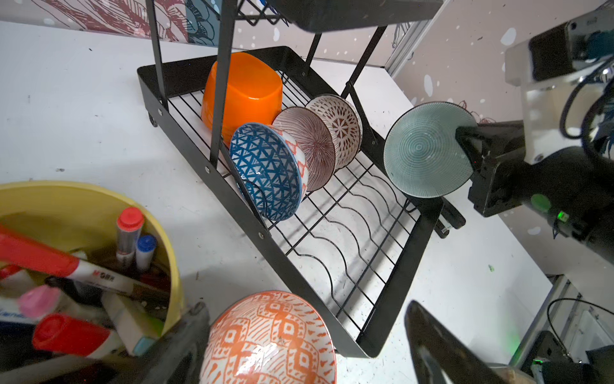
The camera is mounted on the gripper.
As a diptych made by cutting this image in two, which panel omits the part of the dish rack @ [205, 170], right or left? right
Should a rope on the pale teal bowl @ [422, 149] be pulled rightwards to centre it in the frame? no
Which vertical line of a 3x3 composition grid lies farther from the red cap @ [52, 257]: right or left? right
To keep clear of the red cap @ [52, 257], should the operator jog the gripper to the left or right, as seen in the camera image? right
